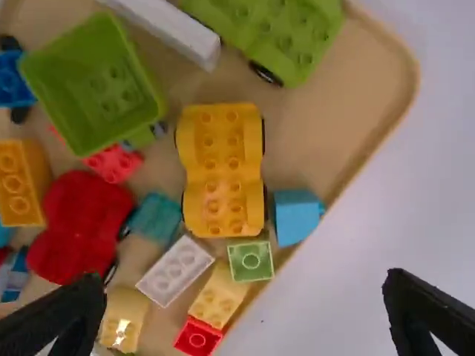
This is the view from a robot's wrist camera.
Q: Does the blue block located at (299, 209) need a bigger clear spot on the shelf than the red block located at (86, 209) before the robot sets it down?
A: No.
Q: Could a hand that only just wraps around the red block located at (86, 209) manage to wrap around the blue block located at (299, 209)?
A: Yes.
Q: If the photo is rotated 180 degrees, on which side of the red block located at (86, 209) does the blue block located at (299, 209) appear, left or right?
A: Left.
